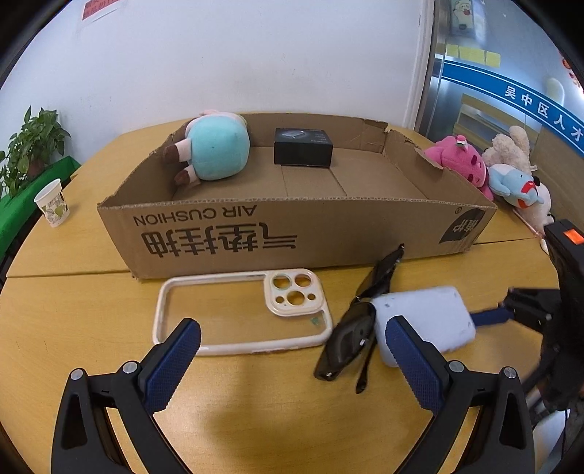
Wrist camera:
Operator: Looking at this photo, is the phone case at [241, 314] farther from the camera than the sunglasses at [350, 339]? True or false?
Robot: True
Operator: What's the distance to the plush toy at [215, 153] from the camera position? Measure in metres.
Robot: 0.263m.
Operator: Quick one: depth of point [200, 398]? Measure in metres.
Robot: Close to 0.129m.
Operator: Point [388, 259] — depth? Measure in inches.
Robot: The camera is 8.1in from point [388, 259].
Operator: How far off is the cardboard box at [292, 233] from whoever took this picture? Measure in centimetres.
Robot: It's about 17.7cm away.
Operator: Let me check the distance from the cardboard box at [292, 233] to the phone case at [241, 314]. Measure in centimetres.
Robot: Close to 8.0cm.
